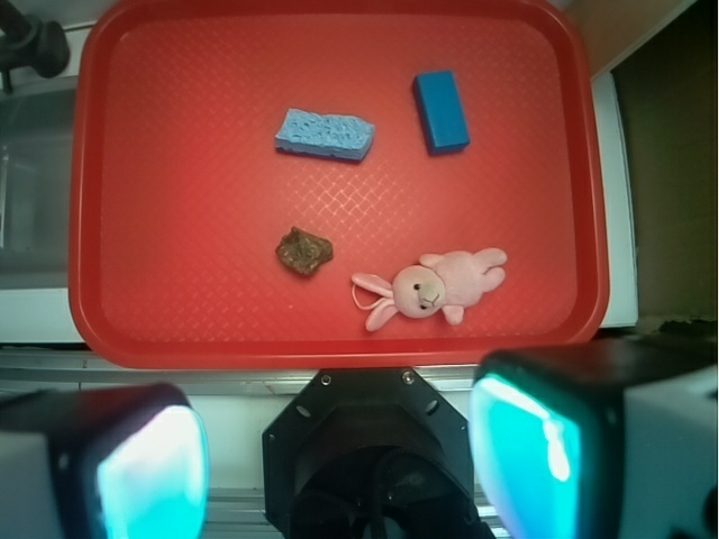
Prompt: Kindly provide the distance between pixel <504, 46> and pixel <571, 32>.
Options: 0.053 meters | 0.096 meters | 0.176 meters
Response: 0.053 meters

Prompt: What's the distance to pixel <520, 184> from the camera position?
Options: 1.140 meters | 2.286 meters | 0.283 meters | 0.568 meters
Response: 0.283 meters

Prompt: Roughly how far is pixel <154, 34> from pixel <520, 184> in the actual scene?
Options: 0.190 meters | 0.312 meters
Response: 0.312 meters

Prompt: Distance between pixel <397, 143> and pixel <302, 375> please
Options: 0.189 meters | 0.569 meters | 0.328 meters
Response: 0.189 meters

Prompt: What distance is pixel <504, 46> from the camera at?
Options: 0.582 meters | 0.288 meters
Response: 0.288 meters

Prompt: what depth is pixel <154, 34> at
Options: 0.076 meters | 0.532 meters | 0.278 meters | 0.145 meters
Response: 0.278 meters

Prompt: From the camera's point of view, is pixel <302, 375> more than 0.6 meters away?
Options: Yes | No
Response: No

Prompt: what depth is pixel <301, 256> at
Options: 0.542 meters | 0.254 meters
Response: 0.254 meters

